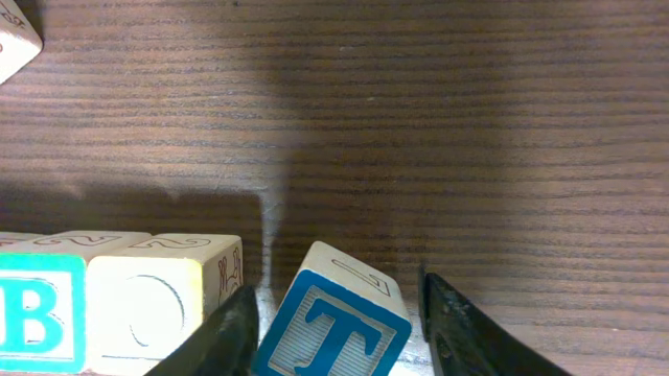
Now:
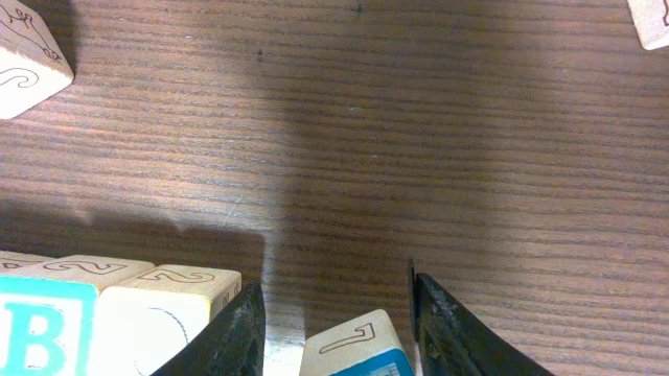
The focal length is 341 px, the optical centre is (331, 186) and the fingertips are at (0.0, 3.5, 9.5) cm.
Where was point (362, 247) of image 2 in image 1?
[364, 200]
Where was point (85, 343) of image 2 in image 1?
[79, 315]
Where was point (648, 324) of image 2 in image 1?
out of view
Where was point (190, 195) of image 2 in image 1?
[178, 160]
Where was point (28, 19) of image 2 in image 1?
out of view
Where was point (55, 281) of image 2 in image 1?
[41, 254]
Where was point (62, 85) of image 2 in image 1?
[31, 54]
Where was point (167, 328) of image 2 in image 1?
[161, 295]
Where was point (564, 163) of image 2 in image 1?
[591, 87]
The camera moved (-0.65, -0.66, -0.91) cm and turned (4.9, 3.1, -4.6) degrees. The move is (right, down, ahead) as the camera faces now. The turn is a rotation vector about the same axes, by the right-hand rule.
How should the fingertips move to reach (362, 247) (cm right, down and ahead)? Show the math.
Match in image 1: (364, 200)
Lens distortion: small
Corrected for the turn = (364, 200) rotated by (-4.9, -3.1, 4.6) degrees = (343, 231)
Parallax in x = 343 − 362 = -19 px
Pixels from centre = 343 − 331 = 12 px
Depth = (focal length × move right − pixels from centre × move ahead) / parallax = (341 × (-0.65) − 12 × (-0.91)) / (-19) = (-221.65 − (-10.92)) / (-19) = -210.73 / (-19) = 11.1 cm
Right of the camera = (x − centre x) × depth / focal length = (362 − 331) × 11.1 / 341 = 1.0 cm
Down from the camera = (y − centre y) × depth / focal length = (247 − 186) × 11.1 / 341 = 2.0 cm
From the fingertips = (right, down, depth) − fingertips = (1.0, 2.0, 11.1) − (0.0, 3.5, 9.5) = (1.0, -1.5, 1.6) cm
Between the fingers? no
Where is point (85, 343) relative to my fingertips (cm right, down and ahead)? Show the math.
Match in image 1: (79, 315)
Lens distortion: small
Corrected for the turn = (79, 315) rotated by (-4.9, -3.1, 4.6) degrees = (28, 333)
Parallax in x = 28 − 85 = -57 px
Pixels from centre = 28 − 331 = -303 px
Depth = (focal length × move right − pixels from centre × move ahead) / parallax = (341 × (-0.65) − (-303) × (-0.91)) / (-57) = (-221.65 − 275.73) / (-57) = -497.38 / (-57) = 8.7 cm
Right of the camera = (x − centre x) × depth / focal length = (85 − 331) × 8.7 / 341 = -6.3 cm
Down from the camera = (y − centre y) × depth / focal length = (343 − 186) × 8.7 / 341 = 4.0 cm
From the fingertips = (right, down, depth) − fingertips = (-6.3, 4.0, 8.7) − (0.0, 3.5, 9.5) = (-6.3, 0.5, -0.8) cm
Between the fingers? no
